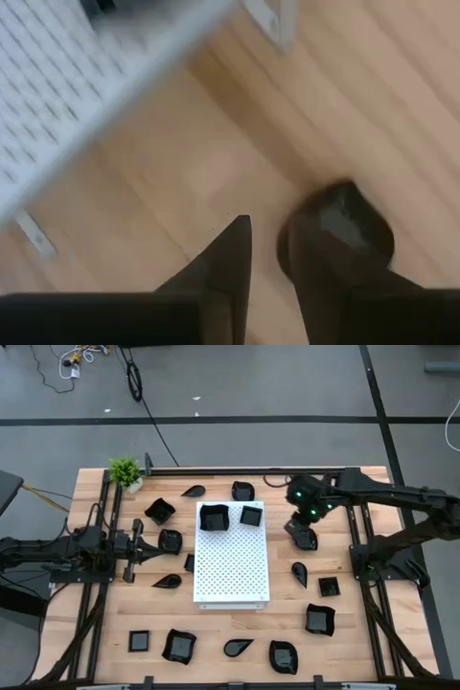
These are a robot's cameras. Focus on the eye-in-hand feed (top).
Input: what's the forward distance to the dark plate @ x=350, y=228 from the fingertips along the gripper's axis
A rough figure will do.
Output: 0.12 m.
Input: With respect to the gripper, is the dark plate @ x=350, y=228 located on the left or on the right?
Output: Right.
